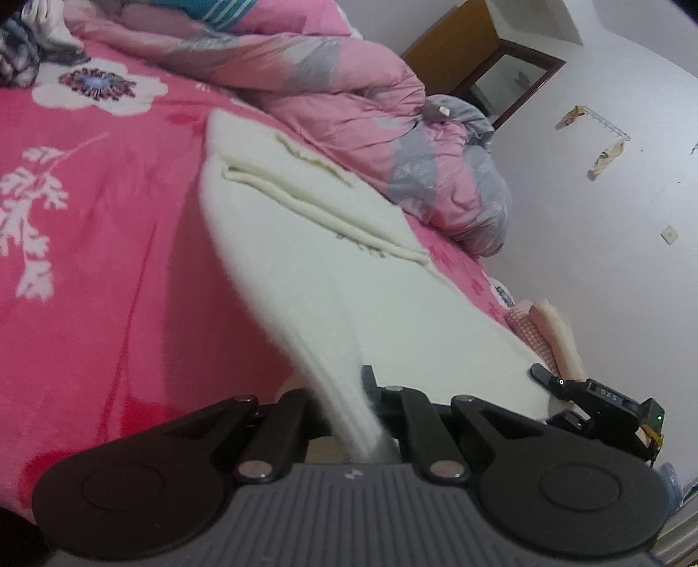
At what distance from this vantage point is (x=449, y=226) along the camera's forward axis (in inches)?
34.93

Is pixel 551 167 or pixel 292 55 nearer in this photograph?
pixel 292 55

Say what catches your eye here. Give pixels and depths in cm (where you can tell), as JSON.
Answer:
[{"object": "cream fleece garment", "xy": [306, 271]}, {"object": "pink floral blanket", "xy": [100, 262], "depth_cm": 16.4}]

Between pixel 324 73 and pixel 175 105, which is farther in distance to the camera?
pixel 324 73

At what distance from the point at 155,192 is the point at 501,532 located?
1.027 ft

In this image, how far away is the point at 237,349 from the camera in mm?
208

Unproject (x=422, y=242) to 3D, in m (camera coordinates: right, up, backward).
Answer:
(0.166, 0.135, -0.740)

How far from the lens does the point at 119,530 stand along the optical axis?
3.4 centimetres

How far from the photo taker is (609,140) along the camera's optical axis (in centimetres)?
132.8

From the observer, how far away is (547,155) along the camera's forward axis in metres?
1.67

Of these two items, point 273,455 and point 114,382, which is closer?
point 273,455

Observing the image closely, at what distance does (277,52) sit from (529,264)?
166.0cm

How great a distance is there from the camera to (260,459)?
0.208ft

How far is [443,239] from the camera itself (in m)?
0.90

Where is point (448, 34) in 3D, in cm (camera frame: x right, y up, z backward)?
(76.3, 207.1, -182.7)

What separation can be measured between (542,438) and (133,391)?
0.18 m

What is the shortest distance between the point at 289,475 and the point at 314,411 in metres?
0.04

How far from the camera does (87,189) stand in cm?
18.5
